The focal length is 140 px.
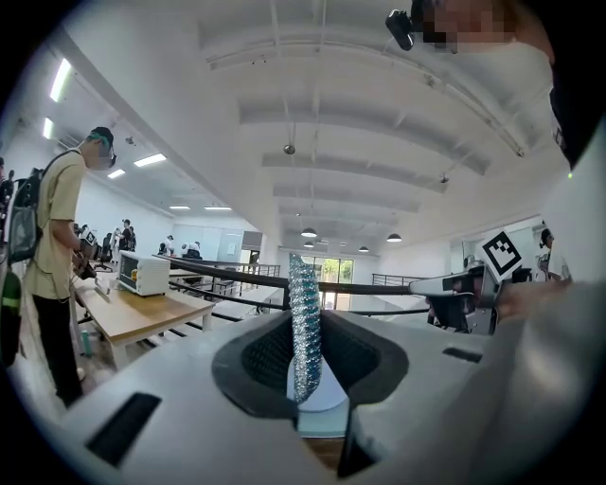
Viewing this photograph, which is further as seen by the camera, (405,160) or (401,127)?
(405,160)

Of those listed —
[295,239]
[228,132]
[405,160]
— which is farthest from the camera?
[295,239]

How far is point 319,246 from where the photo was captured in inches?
304.41

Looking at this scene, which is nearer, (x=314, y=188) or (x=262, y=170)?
(x=262, y=170)

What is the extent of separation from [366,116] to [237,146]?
2.60 meters

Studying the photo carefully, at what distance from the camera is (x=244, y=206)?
330.2cm

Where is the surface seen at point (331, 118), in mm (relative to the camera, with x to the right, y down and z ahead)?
(504, -2308, 2175)

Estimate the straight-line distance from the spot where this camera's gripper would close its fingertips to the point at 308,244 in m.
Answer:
7.38

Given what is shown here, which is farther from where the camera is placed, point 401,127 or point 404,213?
point 404,213

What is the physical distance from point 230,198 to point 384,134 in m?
3.37

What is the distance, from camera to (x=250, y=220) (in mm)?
3777

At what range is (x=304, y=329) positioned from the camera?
0.276 feet

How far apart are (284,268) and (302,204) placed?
379.5cm

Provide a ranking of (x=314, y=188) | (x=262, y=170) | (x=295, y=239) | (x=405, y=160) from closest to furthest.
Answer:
(x=405, y=160) → (x=262, y=170) → (x=314, y=188) → (x=295, y=239)

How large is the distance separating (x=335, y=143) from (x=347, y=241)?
5.24m

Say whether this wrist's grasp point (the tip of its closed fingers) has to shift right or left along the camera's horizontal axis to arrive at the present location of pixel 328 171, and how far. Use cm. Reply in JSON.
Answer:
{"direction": "right", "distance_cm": 65.8}

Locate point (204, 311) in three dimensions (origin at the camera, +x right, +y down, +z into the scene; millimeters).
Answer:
(-721, 503, 850)

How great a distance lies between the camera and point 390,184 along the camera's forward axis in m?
3.94

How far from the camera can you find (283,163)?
358.0 cm

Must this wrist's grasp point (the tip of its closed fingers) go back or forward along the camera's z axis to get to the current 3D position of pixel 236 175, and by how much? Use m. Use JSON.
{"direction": "forward", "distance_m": 2.518}

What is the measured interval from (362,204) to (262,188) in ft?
11.39

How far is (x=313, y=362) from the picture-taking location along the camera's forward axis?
77mm

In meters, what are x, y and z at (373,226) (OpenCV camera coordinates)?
(3.345, -0.724, 6.571)

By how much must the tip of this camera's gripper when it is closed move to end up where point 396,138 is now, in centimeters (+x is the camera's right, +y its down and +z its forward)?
(195.7, -227.5, 226.7)

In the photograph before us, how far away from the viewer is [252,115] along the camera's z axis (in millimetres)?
2149

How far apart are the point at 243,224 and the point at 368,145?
518.5 cm

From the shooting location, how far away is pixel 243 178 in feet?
9.71
